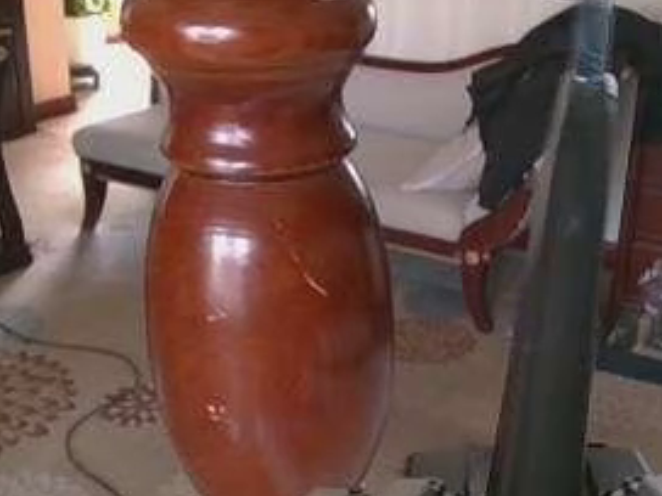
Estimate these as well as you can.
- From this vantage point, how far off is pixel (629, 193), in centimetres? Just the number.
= 286.1
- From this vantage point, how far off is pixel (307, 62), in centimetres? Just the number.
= 26.9
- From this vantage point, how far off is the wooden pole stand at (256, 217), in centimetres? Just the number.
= 28.8
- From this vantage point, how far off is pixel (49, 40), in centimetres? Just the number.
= 513.2
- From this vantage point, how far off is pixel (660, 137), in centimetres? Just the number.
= 273.6
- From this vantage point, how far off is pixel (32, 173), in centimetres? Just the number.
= 430.1
